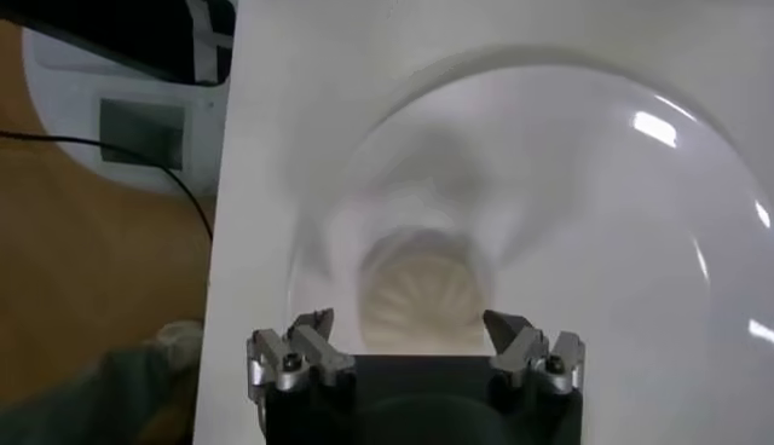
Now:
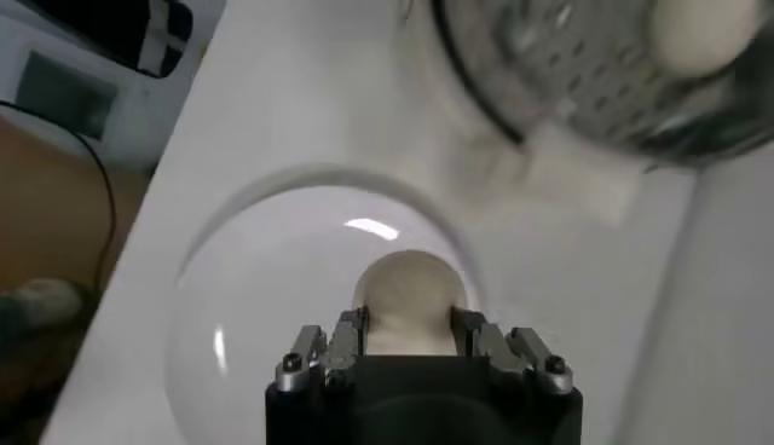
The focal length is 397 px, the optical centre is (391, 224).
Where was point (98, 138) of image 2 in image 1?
[180, 166]
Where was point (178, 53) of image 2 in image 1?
[228, 51]
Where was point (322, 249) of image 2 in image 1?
[483, 185]
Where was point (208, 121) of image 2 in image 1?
[272, 45]
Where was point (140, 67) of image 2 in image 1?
[198, 79]
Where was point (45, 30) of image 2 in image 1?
[107, 73]
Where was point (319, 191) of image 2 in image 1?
[461, 90]
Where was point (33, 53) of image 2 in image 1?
[103, 101]
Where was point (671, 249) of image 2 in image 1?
out of view
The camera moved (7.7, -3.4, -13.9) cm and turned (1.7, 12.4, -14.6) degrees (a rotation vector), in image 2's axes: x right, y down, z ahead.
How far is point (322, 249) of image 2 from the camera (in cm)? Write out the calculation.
Match in image 1: (483, 185)
Lens distortion: small
With the camera's turn undone = (483, 185) rotated by (-1.7, -12.4, 14.6) degrees = (401, 211)
Parallax in x = 401 - 322 = 79 px
Pixels from centre = 401 - 391 = 10 px
Depth = (focal length × move right - pixels from centre × move ahead) / parallax = (397 × 7.7 - 10 × (-13.9)) / 79 = (3056.9 - (-139)) / 79 = 3195.9 / 79 = 40.5 cm
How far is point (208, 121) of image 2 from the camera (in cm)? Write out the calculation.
Match in image 1: (272, 45)
Lens distortion: small
With the camera's turn undone = (272, 45) rotated by (-1.7, -12.4, 14.6) degrees = (227, 8)
Parallax in y = 8 - 121 = -113 px
Pixels from centre = 8 - 224 = -216 px
Depth = (focal length × move down - pixels from centre × move ahead) / parallax = (397 × (-3.4) - (-216) × (-13.9)) / (-113) = (-1349.8 - 3002.4) / (-113) = -4352.2 / (-113) = 38.5 cm
